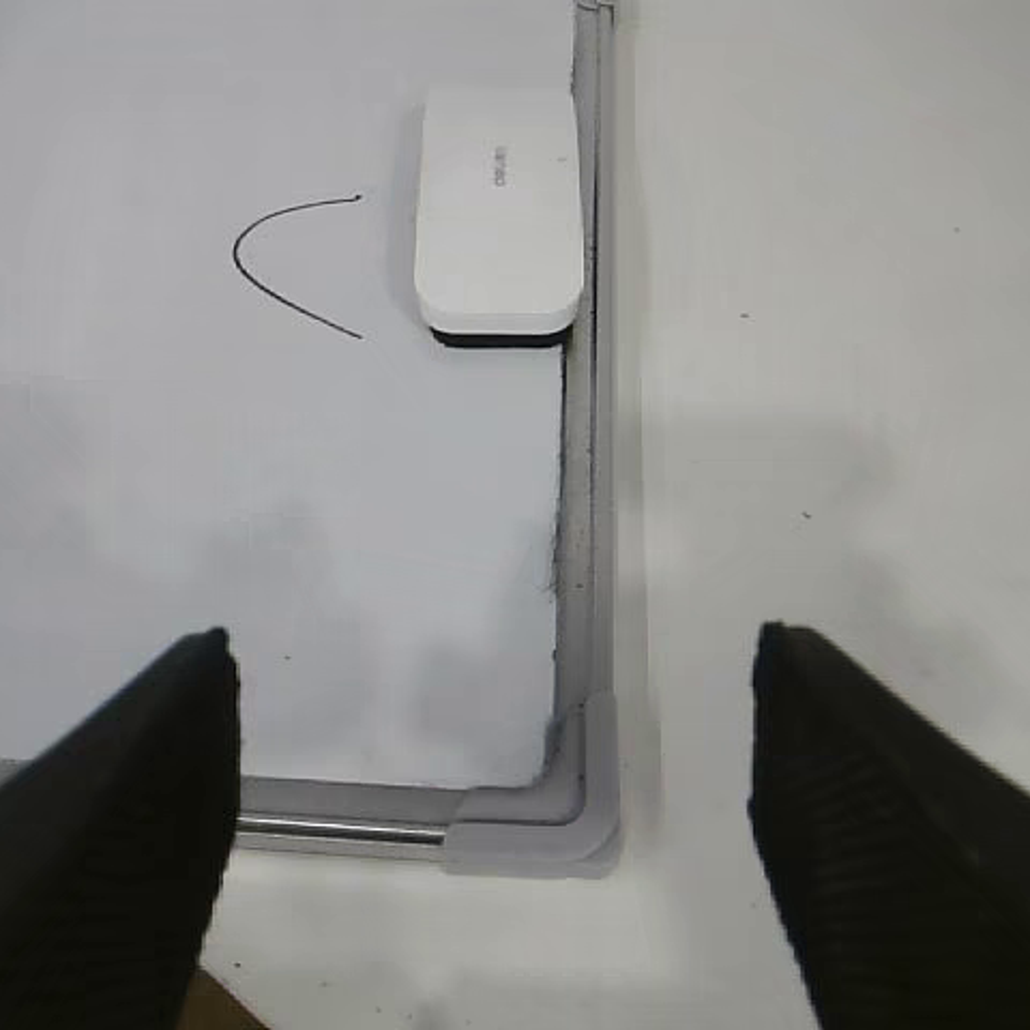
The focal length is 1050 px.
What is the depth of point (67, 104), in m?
0.472
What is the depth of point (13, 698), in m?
0.317
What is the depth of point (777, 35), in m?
0.542
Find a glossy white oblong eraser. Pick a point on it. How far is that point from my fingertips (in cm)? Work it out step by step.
Where the fingertips would meet: at (492, 697), depth ≈ 12.1 cm
Glossy white oblong eraser: at (501, 204), depth ≈ 43.3 cm
Ahead = object depth - fingertip depth = 43.3 - 12.1 = 31.2 cm
Right of the fingertips ≈ 0.1 cm
Down from the fingertips ≈ -13.7 cm
Total distance = sqrt(ahead^2 + right^2 + down^2) = sqrt(31.2^2 + 0.1^2 + (-13.7)^2) = 34.1 cm
